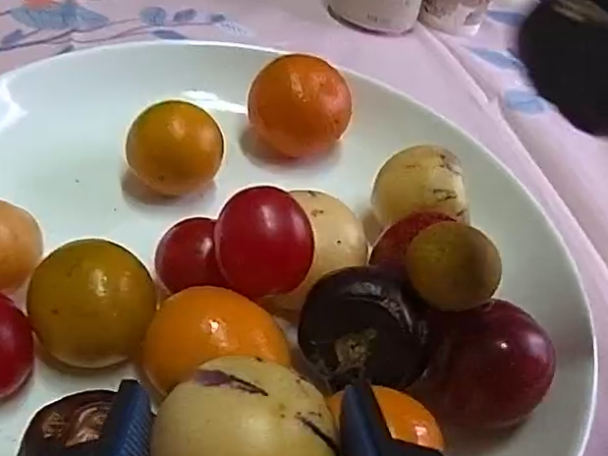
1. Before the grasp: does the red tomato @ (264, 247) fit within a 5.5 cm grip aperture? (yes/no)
yes
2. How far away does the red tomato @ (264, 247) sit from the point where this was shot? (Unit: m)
Around 0.170 m.
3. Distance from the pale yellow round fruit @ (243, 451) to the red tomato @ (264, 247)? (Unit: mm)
Around 73 mm, point to point.
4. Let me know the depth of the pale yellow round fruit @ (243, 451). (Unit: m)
Maybe 0.107 m.
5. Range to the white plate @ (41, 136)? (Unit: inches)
Looks like 9.6 in.
